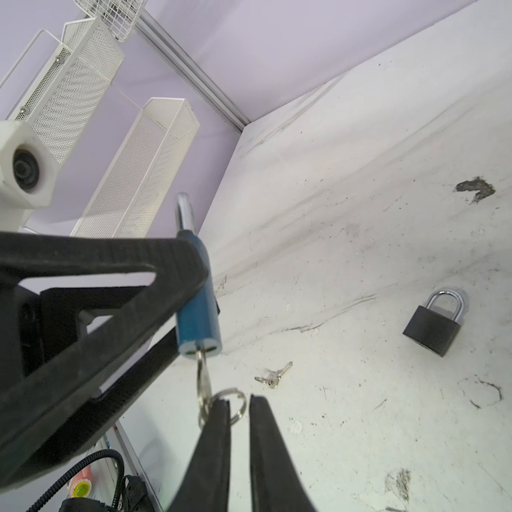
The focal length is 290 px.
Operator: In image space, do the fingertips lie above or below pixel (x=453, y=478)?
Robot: above
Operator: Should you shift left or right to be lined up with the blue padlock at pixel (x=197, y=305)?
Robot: left
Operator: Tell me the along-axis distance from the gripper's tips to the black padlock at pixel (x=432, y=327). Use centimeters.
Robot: around 12.0 centimeters
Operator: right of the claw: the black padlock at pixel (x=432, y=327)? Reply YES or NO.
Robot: YES
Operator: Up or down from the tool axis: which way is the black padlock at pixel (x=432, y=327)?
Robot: down
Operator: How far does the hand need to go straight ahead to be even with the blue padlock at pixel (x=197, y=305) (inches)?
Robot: around 0.5 inches
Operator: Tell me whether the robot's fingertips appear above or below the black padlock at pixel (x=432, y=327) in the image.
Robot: below
